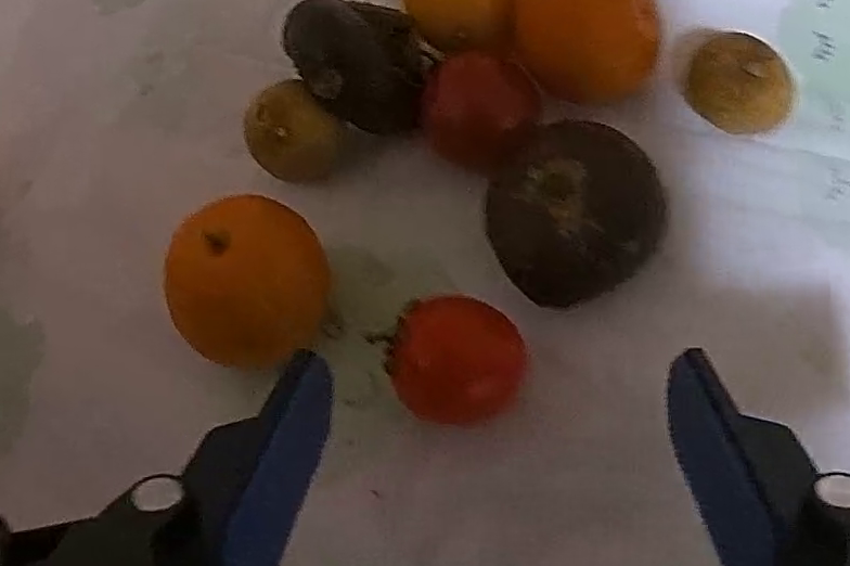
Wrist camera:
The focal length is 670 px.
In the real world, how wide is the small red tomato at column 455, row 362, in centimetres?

roughly 2.7 cm

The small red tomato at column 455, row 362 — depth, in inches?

About 4.9 in from the camera.

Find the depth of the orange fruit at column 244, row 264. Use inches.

Its depth is about 5.2 in.

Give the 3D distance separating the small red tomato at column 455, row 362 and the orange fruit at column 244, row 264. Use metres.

About 0.048 m, straight-line.

